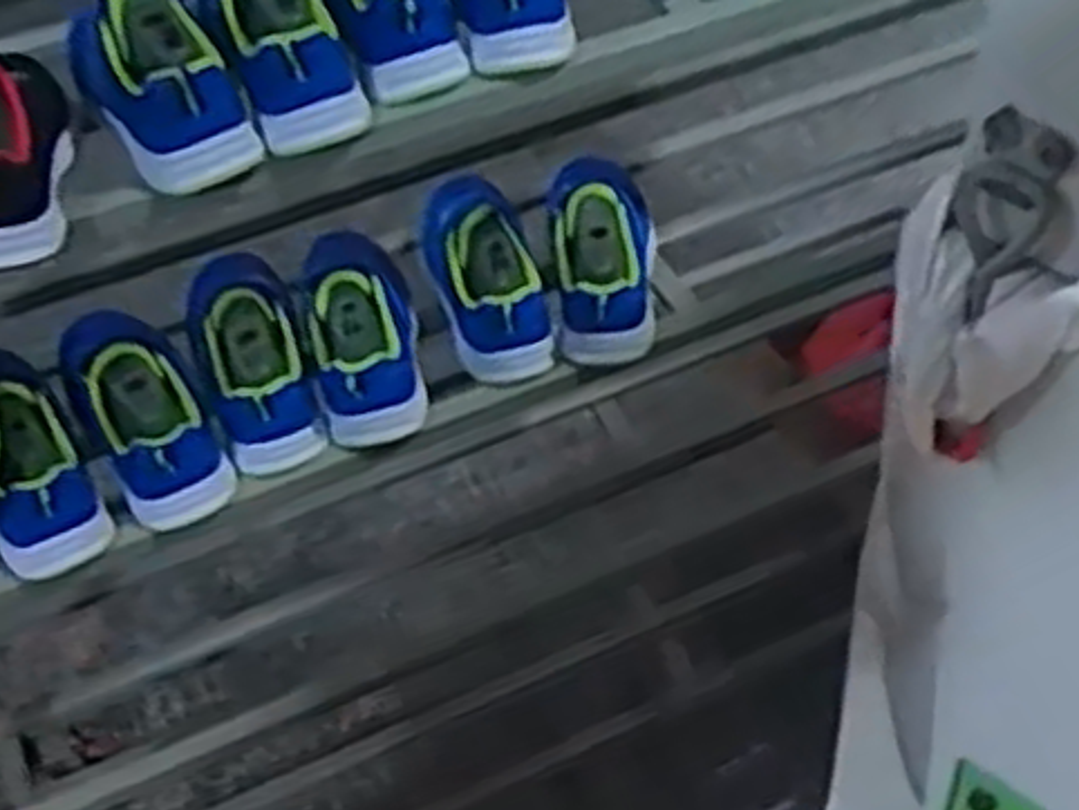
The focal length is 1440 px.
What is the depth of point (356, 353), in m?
0.93
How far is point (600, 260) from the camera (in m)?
0.97
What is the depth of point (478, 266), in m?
0.96
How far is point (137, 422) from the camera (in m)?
0.89
